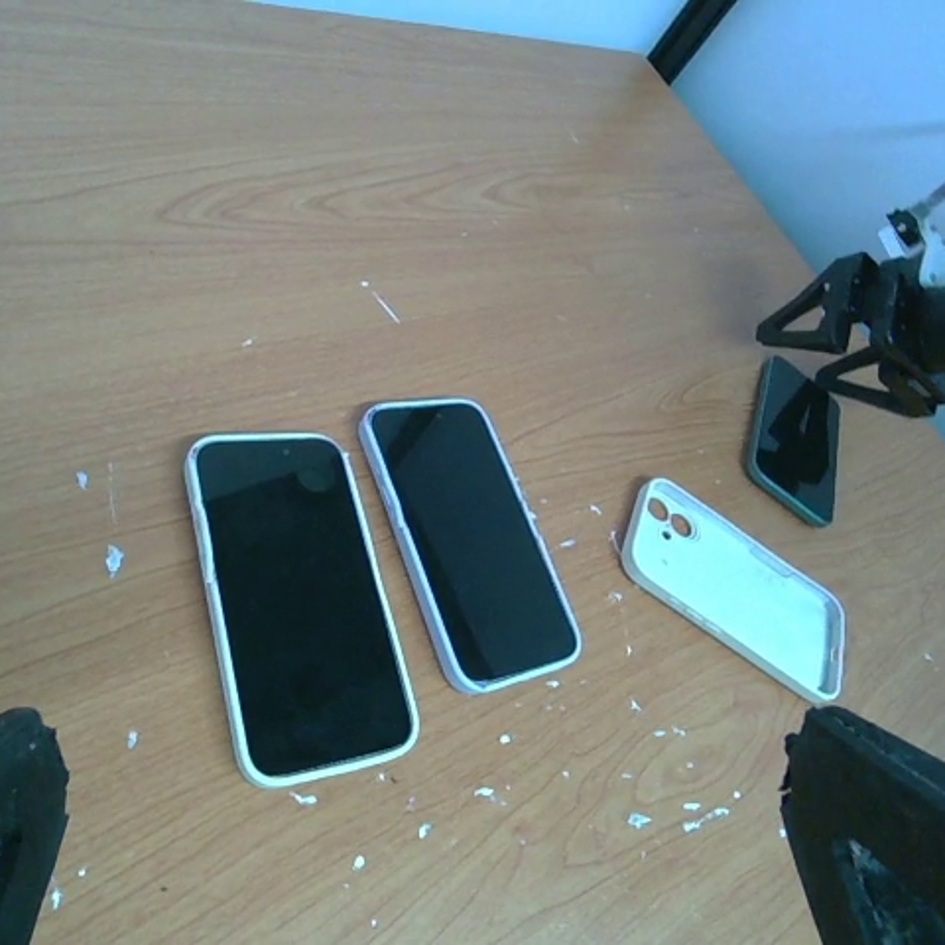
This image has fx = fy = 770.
**Question:** The white phone case at (x=715, y=571) — left of the gripper or not? Answer yes or no.
**Answer:** No.

**Question:** how far do I still have to push forward to be even with the white phone case at (x=715, y=571)
**Answer:** 32.1 centimetres.

